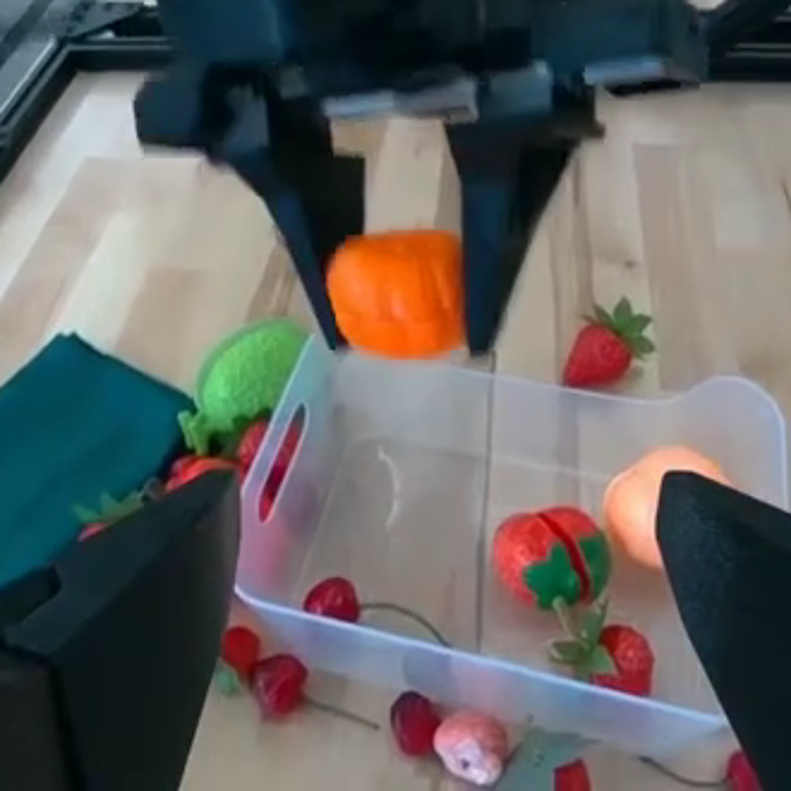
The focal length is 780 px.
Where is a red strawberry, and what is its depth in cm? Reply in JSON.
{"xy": [281, 674], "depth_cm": 31.3}
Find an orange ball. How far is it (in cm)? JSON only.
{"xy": [631, 492], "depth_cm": 32.7}
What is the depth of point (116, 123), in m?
0.60
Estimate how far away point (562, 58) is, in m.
0.19
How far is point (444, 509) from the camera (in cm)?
37.4
